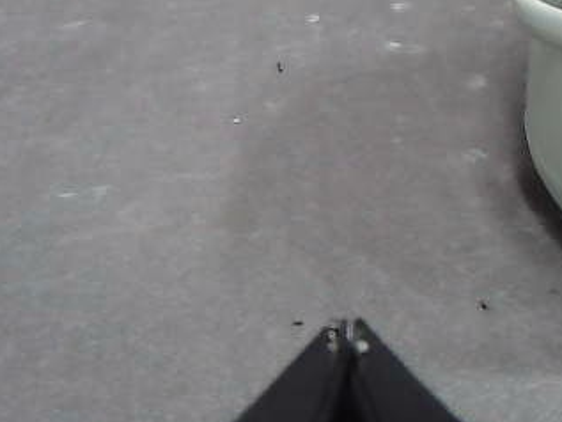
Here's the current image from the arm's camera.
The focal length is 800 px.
In the comparison between pixel x=48, y=351 and pixel x=507, y=410, the closer to the camera is pixel x=507, y=410.
In the comparison between pixel x=135, y=199 and pixel x=132, y=84, the closer to the camera is pixel x=135, y=199.
In the comparison between pixel x=559, y=94 and pixel x=38, y=114, the closer to the camera is pixel x=559, y=94.
Pixel x=38, y=387 sits 0.311 metres from the camera.
The distance separating pixel x=135, y=199 and pixel x=132, y=84 is roughly 0.145 metres.
The real-world distance between pixel x=507, y=410 and pixel x=38, y=114 is approximately 0.358 metres.
